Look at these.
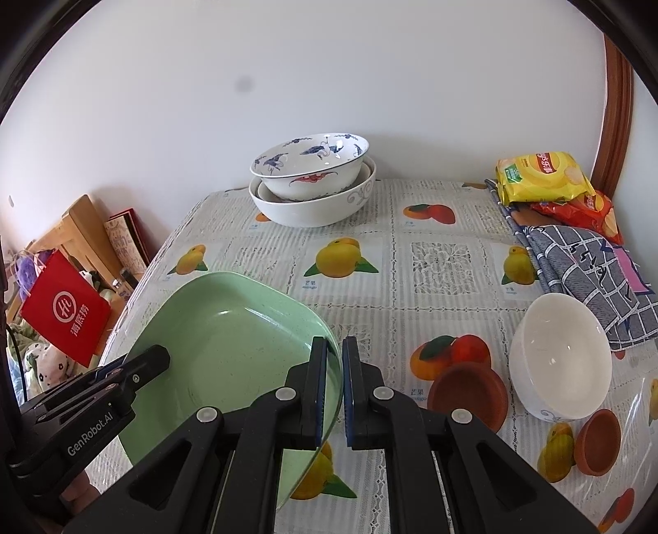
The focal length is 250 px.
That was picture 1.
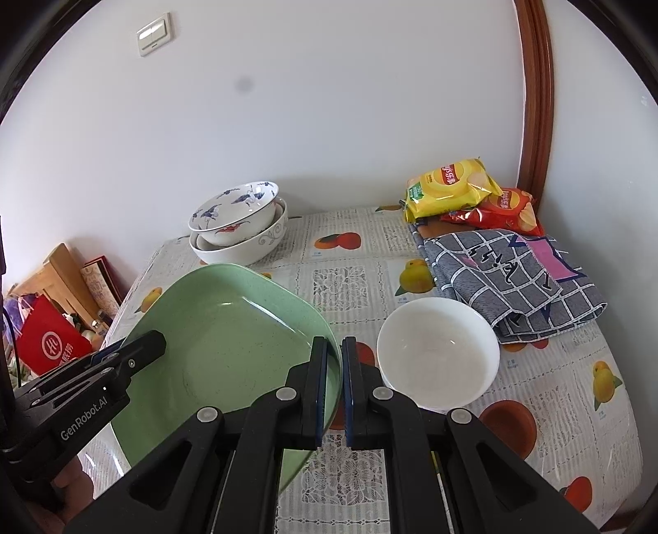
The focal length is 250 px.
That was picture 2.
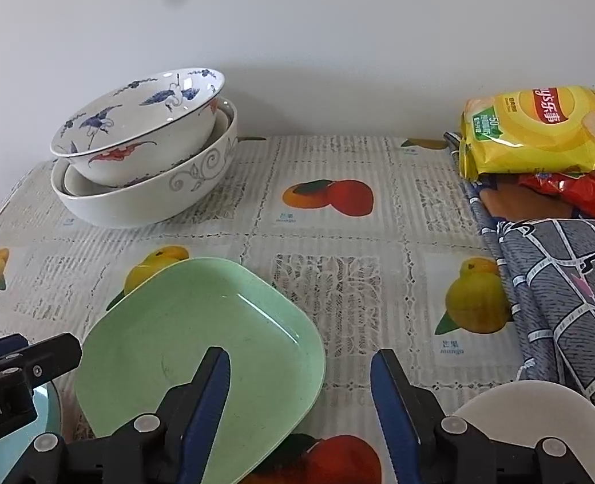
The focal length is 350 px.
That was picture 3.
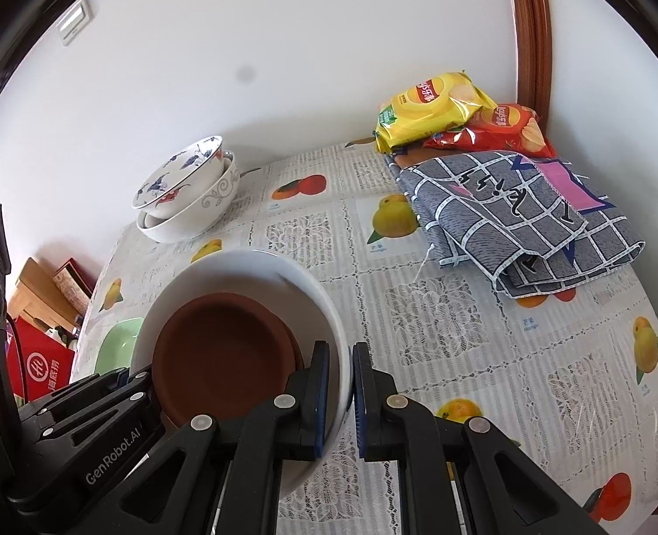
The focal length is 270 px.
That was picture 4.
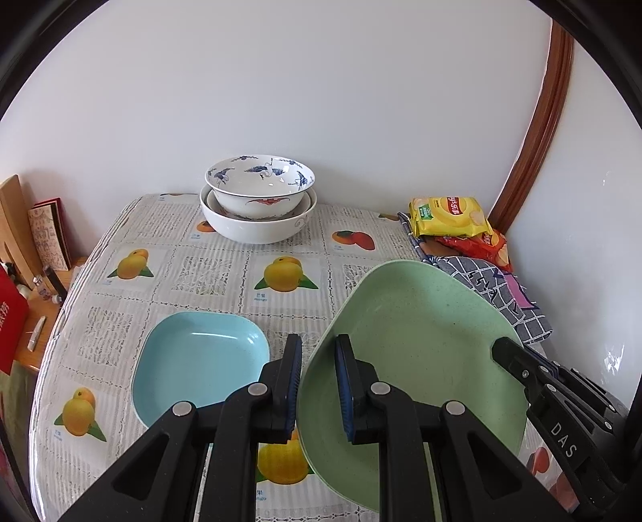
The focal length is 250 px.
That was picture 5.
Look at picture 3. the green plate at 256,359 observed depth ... 21.9 cm
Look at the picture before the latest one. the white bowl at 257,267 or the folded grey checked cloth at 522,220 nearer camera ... the white bowl
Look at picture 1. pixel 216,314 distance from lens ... 16.5 cm
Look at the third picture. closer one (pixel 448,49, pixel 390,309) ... pixel 390,309
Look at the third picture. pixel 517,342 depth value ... 20.9 cm
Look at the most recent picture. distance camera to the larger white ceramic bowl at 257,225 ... 32.6 cm
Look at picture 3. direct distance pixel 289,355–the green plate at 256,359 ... 2.2 cm
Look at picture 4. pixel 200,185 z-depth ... 33.6 cm
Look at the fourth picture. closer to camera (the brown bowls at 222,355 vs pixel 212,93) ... the brown bowls at 222,355
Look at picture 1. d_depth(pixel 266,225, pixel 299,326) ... 25.5 cm
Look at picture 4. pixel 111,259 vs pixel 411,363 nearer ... pixel 411,363
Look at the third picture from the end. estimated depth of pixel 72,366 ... 14.7 cm
